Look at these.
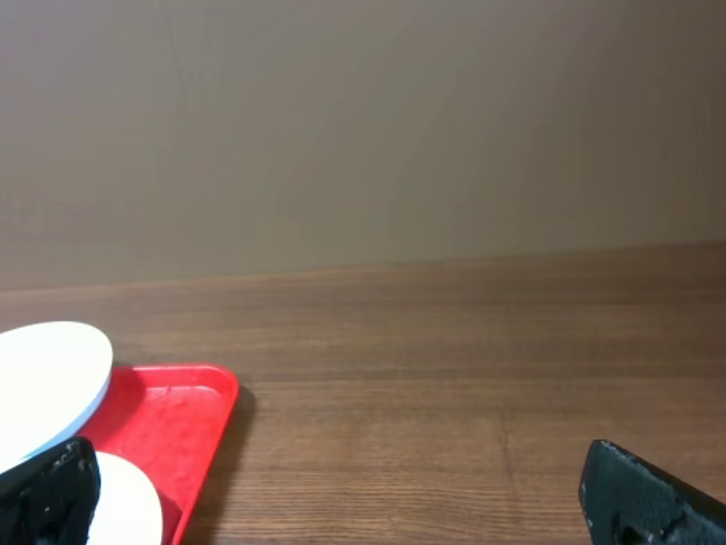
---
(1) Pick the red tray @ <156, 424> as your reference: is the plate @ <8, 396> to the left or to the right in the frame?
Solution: left
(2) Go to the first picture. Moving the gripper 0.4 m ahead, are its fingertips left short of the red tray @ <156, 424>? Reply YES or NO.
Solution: NO
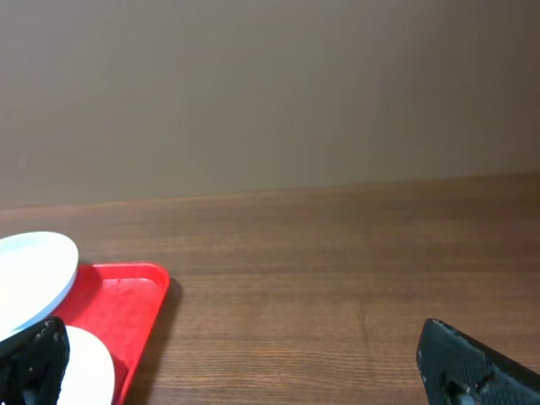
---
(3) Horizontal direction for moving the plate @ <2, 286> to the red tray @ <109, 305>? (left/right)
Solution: right
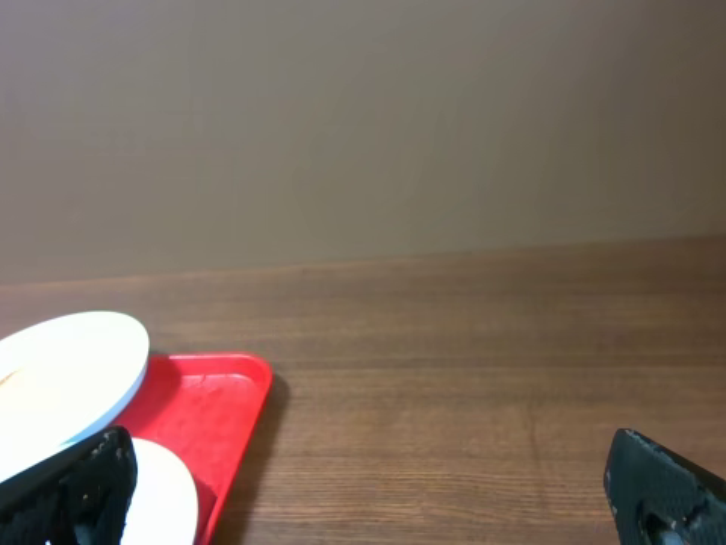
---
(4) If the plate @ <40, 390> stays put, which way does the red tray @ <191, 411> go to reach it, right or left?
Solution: left
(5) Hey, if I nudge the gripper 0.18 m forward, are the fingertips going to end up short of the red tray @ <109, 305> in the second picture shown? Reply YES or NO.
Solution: YES
